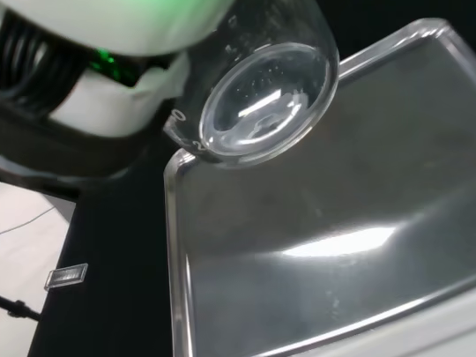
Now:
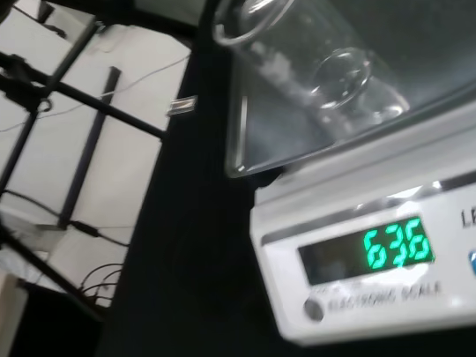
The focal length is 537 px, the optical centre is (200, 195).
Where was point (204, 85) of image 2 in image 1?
[97, 252]
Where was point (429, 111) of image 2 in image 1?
[456, 288]
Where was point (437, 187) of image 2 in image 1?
out of view
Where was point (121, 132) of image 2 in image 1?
out of view
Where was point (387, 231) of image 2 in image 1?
out of view
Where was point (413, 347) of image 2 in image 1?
out of view
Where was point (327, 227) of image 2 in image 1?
out of view
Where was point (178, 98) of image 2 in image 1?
[61, 267]
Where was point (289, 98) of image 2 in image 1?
[248, 269]
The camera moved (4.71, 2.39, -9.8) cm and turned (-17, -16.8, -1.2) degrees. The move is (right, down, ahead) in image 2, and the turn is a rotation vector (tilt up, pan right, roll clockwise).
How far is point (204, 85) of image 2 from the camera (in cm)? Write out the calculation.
Same point in image 1: (97, 252)
Lens distortion: small
Corrected for the turn = (97, 252) rotated by (17, 16.8, 1.2) degrees = (257, 90)
Shift in x = 257 - 204 = 53 px
Pixels from centre = 257 - 200 = 57 px
Depth = (focal length * move right - pixels from centre * move ahead) / shift = (537 * 4.71 - 57 * (-9.8)) / 53 = (2529.27 - (-558.6)) / 53 = 3087.87 / 53 = 58.3 cm
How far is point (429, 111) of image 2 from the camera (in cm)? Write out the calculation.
Same point in image 1: (456, 288)
Lens distortion: small
Corrected for the turn = (456, 288) rotated by (17, 16.8, 1.2) degrees = (684, 137)
Shift in x = 684 - 429 = 255 px
Pixels from centre = 684 - 200 = 484 px
Depth = (focal length * move right - pixels from centre * move ahead) / shift = (537 * 4.71 - 484 * (-9.8)) / 255 = (2529.27 - (-4743.2)) / 255 = 7272.47 / 255 = 28.5 cm
